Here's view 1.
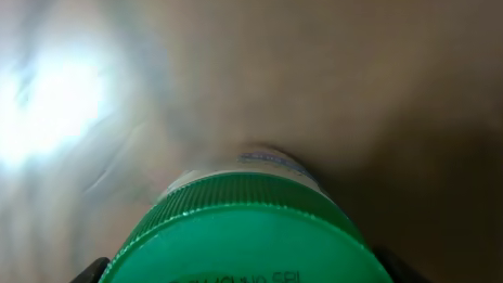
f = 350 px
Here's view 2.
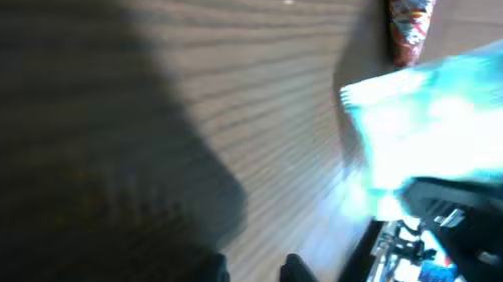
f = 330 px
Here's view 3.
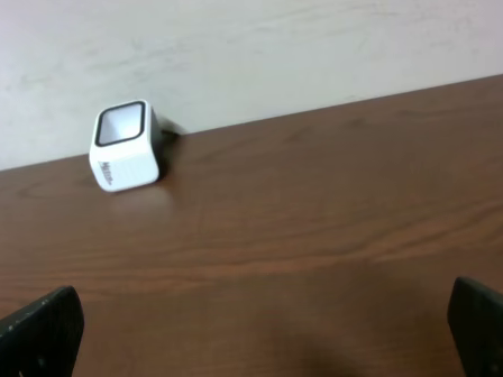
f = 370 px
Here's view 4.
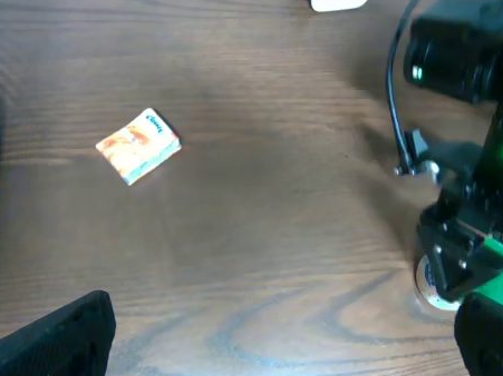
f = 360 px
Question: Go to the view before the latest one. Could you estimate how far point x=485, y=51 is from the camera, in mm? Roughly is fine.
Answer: 532 millimetres

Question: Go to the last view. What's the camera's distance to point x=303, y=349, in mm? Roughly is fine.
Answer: 371 millimetres

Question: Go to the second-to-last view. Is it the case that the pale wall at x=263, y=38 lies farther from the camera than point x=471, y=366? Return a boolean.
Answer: True

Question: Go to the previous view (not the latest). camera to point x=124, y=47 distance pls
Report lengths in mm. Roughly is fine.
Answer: 552 millimetres

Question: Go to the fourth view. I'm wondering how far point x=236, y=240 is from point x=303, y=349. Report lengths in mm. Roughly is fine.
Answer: 132 millimetres

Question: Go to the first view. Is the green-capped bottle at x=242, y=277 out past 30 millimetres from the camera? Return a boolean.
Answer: True

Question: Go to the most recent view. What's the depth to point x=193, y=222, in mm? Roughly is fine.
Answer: 409 millimetres

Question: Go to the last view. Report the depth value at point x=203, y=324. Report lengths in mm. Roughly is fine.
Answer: 376 millimetres

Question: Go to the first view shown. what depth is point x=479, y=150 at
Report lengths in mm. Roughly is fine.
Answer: 157 millimetres

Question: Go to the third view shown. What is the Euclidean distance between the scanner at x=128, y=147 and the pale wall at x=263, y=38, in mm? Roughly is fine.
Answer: 252 millimetres

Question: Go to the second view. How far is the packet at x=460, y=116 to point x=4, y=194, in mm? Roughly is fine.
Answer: 170 millimetres

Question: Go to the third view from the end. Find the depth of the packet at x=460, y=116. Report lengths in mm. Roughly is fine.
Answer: 151 millimetres

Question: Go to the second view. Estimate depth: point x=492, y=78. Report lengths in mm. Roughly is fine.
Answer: 135 millimetres

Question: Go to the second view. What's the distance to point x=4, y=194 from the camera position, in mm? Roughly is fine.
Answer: 41 millimetres

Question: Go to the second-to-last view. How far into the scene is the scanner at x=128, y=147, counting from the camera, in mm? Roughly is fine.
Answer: 478 millimetres

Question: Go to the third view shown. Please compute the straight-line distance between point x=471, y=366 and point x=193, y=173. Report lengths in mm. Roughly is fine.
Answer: 447 millimetres

